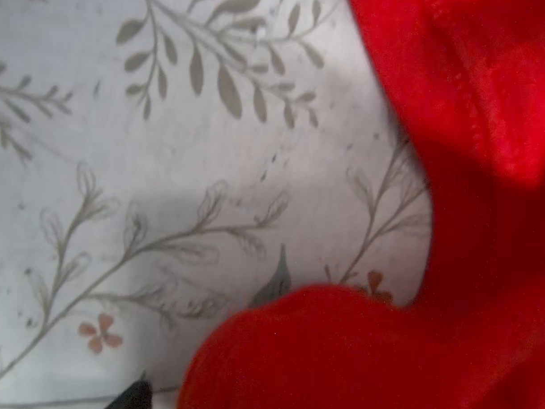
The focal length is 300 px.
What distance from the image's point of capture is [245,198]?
9.5cm

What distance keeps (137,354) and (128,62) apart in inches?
3.23

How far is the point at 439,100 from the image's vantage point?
8.4 cm

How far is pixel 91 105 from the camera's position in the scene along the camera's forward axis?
9.2cm

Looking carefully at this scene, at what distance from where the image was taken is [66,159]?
3.65 inches

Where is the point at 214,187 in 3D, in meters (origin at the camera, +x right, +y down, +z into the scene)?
(-0.017, -0.005, 0.095)

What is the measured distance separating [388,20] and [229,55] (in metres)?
0.048

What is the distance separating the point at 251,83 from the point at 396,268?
0.072 metres

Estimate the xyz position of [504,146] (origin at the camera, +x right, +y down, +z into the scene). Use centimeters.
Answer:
(6.2, -1.4, 7.7)

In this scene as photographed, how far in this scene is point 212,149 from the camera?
94 millimetres

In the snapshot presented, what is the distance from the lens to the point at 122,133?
0.304 ft

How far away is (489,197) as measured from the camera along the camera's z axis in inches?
3.30

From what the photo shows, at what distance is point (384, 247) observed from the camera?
3.82 inches

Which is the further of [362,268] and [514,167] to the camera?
[362,268]

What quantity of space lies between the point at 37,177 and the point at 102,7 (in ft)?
0.157

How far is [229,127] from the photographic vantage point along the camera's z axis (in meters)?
0.094

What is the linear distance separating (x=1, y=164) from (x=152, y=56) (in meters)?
0.051

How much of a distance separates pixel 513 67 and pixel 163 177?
0.099 meters

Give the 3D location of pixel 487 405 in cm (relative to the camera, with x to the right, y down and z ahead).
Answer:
(5.0, 4.4, 6.3)

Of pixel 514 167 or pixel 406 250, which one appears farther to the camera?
pixel 406 250
